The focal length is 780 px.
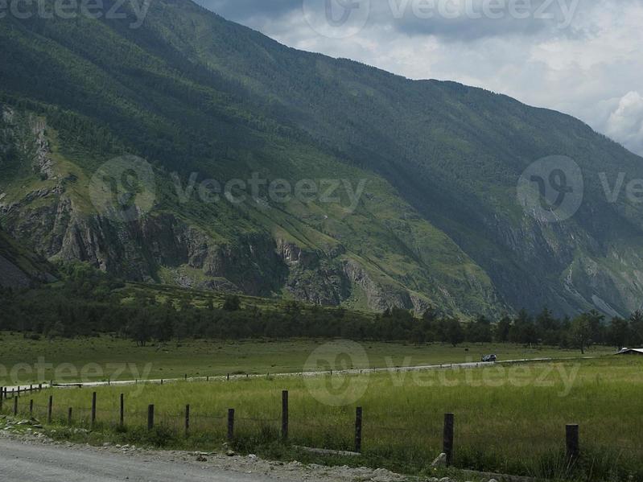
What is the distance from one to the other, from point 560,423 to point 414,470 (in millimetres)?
9556

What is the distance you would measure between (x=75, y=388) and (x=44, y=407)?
22.6m

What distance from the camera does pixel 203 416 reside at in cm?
3514

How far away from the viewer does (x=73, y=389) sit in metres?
70.1

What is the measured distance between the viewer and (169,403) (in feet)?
154

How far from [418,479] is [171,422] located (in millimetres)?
16907

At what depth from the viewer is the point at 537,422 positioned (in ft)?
93.0

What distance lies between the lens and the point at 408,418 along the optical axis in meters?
31.8

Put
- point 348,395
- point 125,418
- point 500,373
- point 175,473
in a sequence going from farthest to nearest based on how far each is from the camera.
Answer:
point 500,373, point 348,395, point 125,418, point 175,473

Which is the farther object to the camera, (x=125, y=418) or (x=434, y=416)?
(x=125, y=418)

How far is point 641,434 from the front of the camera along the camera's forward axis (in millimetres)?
24604

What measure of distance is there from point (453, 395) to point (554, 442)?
69.3 feet

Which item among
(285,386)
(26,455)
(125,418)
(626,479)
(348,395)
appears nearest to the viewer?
(626,479)

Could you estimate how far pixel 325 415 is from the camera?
109 feet

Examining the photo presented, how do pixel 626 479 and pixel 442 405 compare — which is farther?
pixel 442 405

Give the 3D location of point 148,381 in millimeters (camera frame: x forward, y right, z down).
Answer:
(82282, -17458, 14396)

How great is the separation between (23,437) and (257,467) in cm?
1592

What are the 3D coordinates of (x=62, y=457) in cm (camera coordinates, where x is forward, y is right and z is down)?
(2596, -816, 689)

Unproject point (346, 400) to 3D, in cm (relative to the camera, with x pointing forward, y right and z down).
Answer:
(4302, 143, 872)

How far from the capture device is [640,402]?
37.0 m

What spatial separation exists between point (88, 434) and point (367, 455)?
14.9 meters

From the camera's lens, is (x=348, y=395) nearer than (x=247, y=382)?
Yes

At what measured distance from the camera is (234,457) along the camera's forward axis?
24836mm
